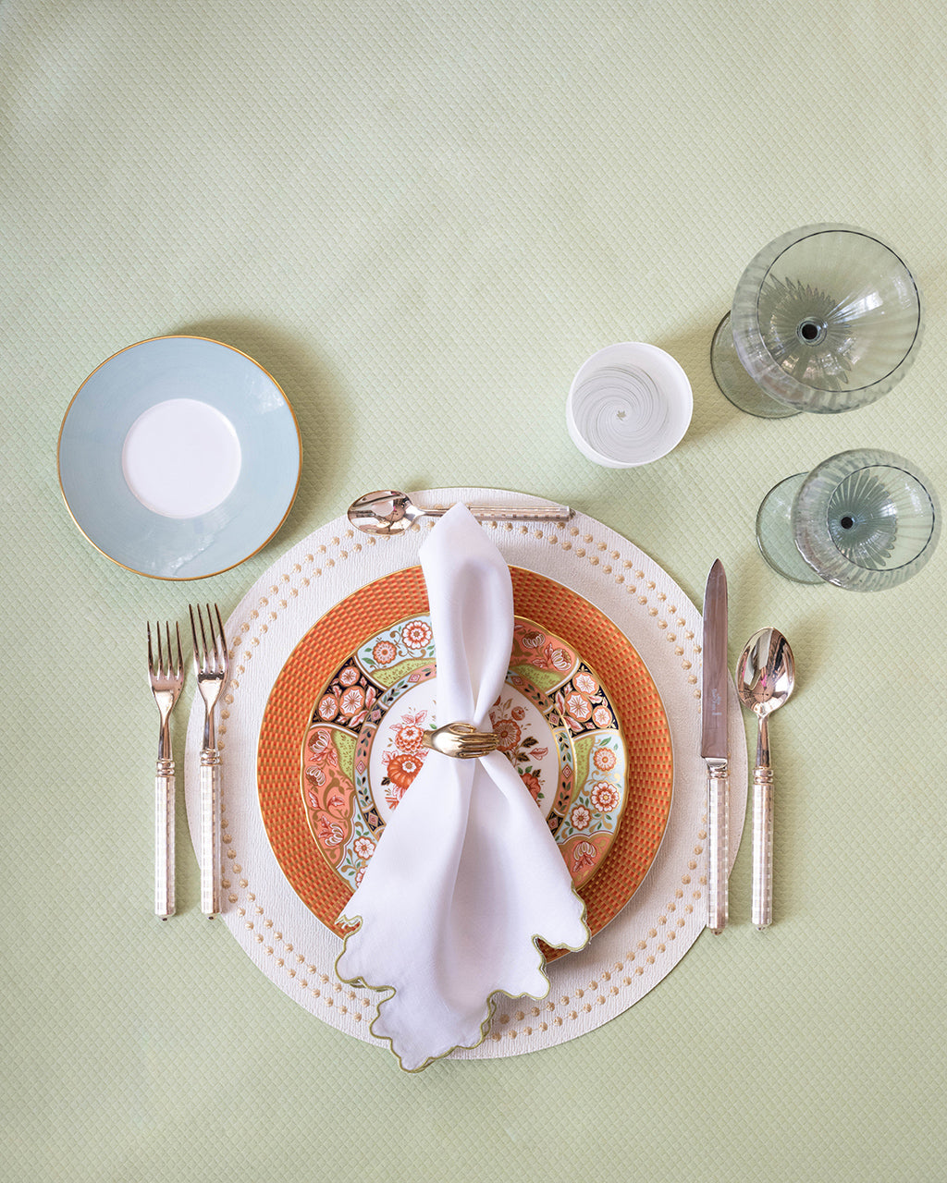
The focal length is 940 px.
In reality, between the white napkin and the dinner fork @ [210, 752], the bigger object is the white napkin.
In camera coordinates, the white napkin has a depth of 59 centimeters.
A ruler laid along the dinner knife would read about 25 centimeters.
The segment joining the dinner knife @ [715, 743] and the dinner fork @ [210, 752] has a length of 34 centimeters.
